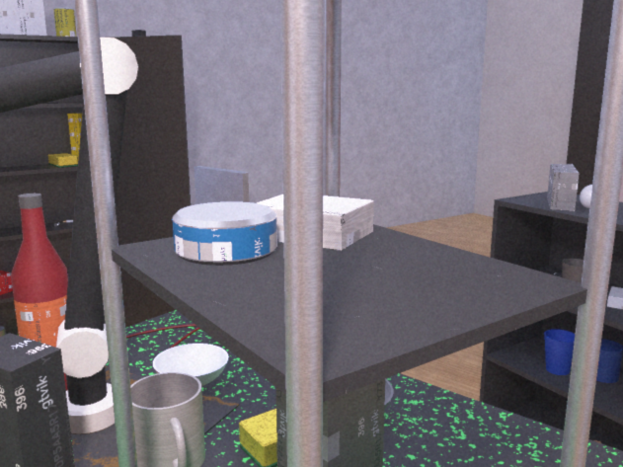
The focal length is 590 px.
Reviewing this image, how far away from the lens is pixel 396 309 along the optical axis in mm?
365

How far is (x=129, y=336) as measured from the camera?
43.01 inches

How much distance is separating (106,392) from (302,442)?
63.0 cm

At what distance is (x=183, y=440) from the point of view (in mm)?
652

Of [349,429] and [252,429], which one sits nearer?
[349,429]

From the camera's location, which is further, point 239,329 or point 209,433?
point 209,433

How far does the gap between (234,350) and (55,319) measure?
2.082ft

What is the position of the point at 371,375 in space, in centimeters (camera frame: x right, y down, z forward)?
(3.0, 7.1, 29.4)

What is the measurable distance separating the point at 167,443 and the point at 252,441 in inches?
4.15

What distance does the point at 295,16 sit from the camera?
0.22 meters

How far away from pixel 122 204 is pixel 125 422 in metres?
1.98

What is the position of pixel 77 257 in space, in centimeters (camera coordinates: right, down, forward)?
(-29.9, 3.0, 75.0)

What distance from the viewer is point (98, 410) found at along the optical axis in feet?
2.58

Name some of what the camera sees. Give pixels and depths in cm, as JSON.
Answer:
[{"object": "can", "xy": [225, 233], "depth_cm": 44.5}, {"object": "mug", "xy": [168, 423], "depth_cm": 67.5}, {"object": "bowl", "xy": [193, 361], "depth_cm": 96.8}]

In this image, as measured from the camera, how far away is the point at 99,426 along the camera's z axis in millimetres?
788

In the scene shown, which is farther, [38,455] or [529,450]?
[529,450]

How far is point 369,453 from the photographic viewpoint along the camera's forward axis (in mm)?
552

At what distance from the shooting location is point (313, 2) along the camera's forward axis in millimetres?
222
